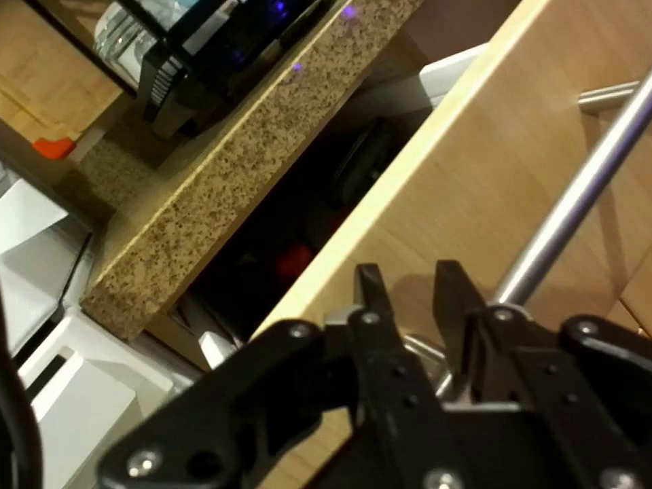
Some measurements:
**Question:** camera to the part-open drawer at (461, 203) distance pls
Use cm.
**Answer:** 18.1

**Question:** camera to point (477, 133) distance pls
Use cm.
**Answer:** 18.1

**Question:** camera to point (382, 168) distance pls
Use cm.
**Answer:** 43.1

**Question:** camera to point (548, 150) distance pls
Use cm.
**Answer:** 19.4

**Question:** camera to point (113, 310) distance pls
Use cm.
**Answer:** 29.5

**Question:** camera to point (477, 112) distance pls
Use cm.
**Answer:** 18.1

